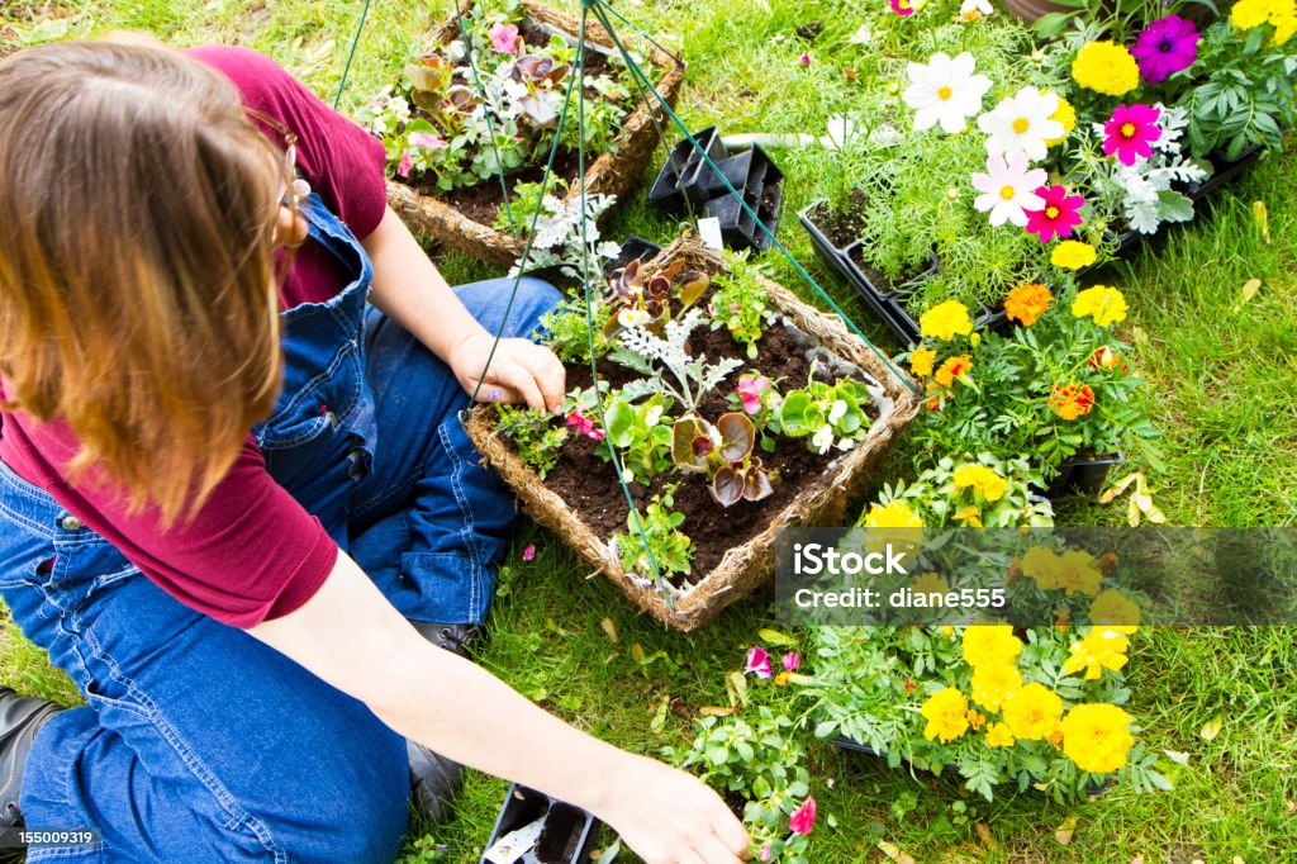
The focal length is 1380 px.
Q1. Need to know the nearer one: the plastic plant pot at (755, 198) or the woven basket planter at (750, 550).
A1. The woven basket planter is in front.

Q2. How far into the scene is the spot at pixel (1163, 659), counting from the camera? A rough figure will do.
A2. That's 1.3m.

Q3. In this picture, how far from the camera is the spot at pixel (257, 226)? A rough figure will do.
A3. Approximately 0.9m.

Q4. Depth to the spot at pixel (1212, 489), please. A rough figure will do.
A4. Around 1.3m.

